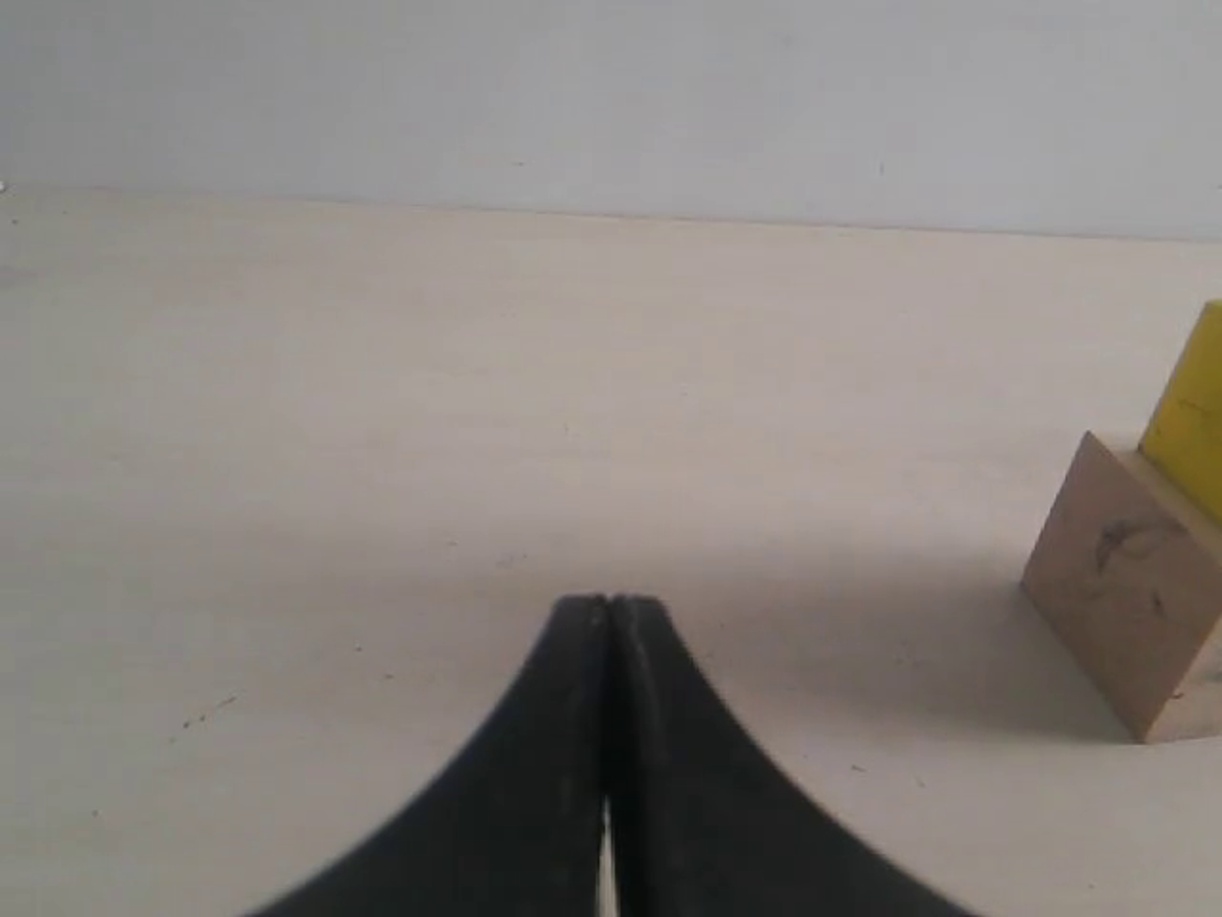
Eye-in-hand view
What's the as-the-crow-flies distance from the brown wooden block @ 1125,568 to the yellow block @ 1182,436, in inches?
1.9 inches
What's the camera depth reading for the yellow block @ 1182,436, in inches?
12.3 inches
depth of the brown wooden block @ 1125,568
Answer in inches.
12.9 inches
